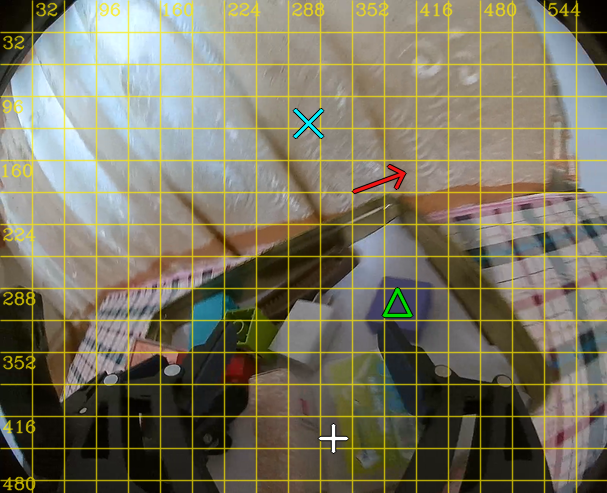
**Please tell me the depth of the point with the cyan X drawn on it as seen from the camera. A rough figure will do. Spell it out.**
eighteen centimetres

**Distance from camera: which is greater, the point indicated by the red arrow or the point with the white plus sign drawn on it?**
the point indicated by the red arrow

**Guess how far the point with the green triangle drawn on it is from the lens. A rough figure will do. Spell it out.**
fifteen centimetres

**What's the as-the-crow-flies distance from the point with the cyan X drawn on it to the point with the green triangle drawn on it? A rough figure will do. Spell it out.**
seventeen centimetres

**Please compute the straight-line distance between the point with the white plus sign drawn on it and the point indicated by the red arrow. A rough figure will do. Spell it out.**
twenty-two centimetres

